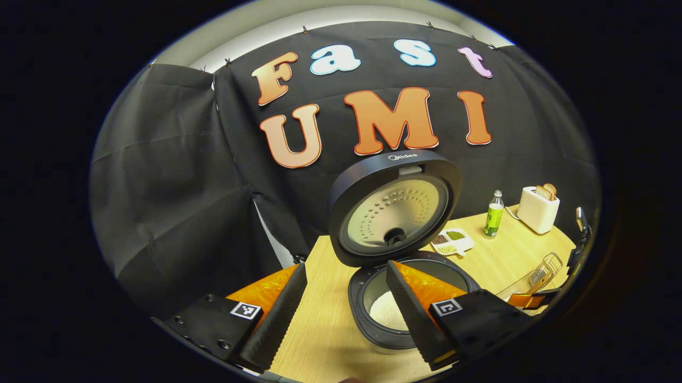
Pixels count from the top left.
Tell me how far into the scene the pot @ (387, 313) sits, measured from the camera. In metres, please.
It's about 0.268 metres away.
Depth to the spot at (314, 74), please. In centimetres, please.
Estimated at 60.8 centimetres.
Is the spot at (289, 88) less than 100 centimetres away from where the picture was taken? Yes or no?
yes
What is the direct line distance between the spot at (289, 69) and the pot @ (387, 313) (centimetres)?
About 112.2 centimetres apart.
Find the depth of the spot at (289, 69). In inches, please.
I'd say 24.3 inches.
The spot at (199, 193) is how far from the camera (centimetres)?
The depth is 55.2 centimetres.
